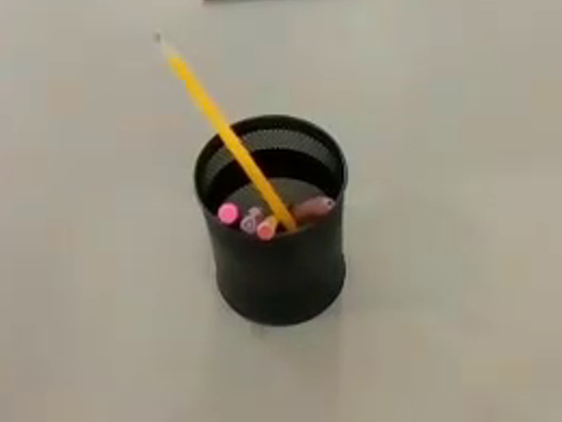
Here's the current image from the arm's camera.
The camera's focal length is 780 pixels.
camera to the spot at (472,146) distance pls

That's 21.8 inches.

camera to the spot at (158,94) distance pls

That's 23.7 inches.

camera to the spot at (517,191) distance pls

That's 20.8 inches.

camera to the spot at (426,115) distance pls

That's 22.5 inches.

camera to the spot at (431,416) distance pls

That's 17.2 inches.

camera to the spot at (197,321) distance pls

That's 19.1 inches.

